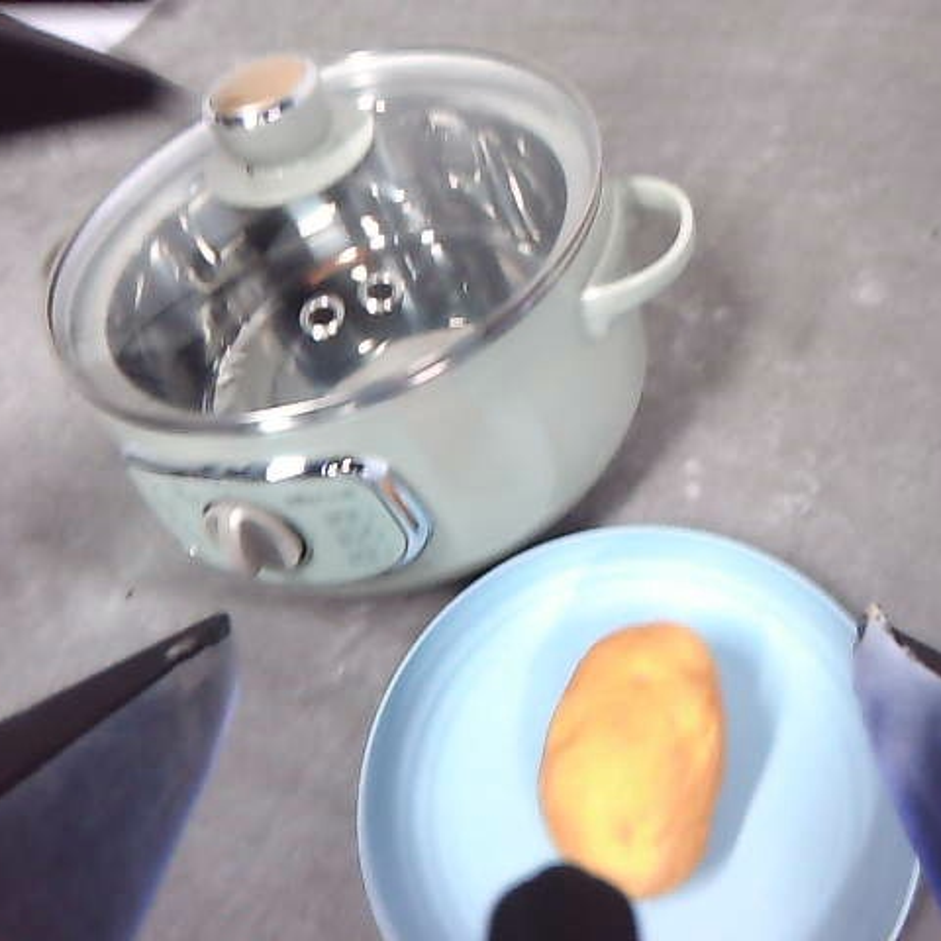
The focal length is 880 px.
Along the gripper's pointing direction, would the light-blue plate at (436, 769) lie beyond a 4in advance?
yes

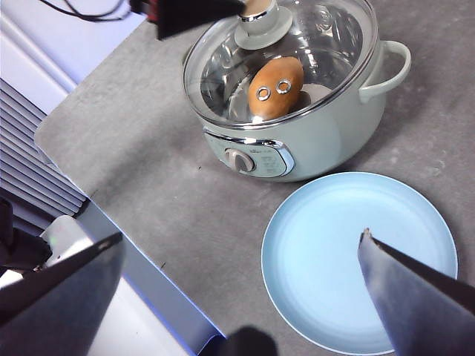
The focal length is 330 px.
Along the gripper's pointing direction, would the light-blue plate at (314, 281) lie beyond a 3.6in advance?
yes

